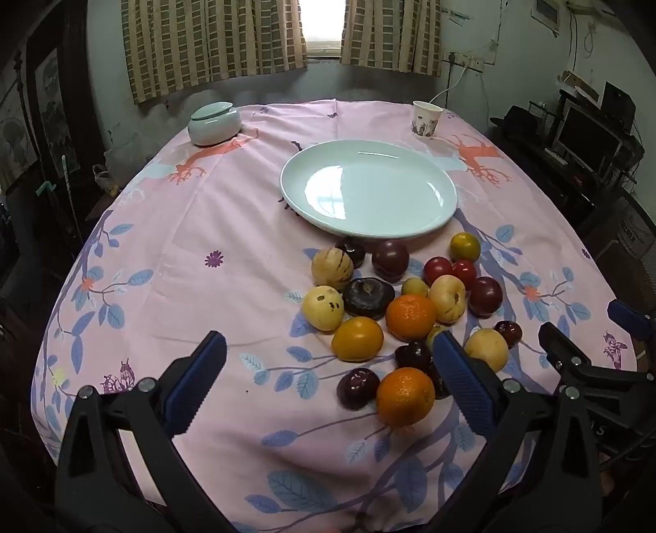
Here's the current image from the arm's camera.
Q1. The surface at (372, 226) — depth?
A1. 31.1 cm

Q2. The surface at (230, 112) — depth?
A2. 49.8 cm

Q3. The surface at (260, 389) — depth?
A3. 18.8 cm

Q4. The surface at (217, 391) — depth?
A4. 18.4 cm

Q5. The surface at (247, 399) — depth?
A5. 18.1 cm

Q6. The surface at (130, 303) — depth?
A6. 23.4 cm

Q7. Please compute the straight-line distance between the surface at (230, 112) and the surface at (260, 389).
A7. 58.5 cm

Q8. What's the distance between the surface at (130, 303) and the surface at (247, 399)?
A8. 19.1 cm

